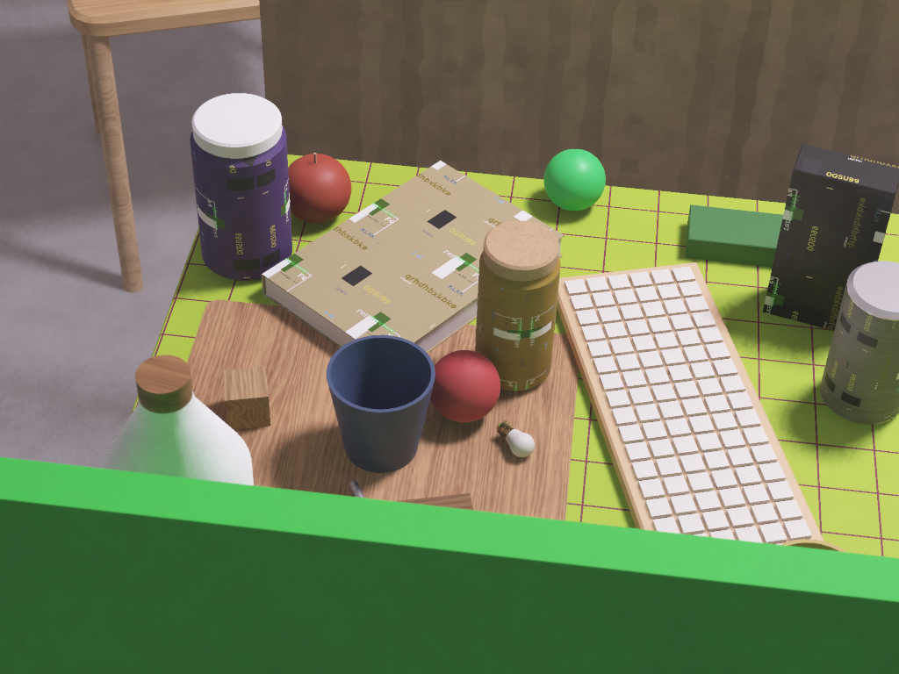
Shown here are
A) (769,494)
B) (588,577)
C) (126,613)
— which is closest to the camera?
(588,577)

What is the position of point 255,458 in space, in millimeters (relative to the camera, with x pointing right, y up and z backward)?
(-149, -94, -1285)

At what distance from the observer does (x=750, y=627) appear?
61.4cm

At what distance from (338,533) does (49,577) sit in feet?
0.402

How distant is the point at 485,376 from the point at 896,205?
0.679 m

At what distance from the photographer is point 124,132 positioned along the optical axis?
2649mm

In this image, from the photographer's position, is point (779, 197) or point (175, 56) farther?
point (175, 56)

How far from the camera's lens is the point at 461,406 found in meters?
1.283

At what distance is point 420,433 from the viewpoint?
4.180 ft

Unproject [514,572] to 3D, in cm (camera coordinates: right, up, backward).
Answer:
(2.4, -8.6, -60.9)

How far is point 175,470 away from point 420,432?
0.364m

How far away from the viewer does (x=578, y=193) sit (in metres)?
1.475

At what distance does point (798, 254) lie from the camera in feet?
4.477

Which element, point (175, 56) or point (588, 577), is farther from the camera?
point (175, 56)

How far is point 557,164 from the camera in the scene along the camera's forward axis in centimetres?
148.0

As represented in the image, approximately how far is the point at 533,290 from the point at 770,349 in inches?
9.54

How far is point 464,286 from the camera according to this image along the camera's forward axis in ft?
4.586
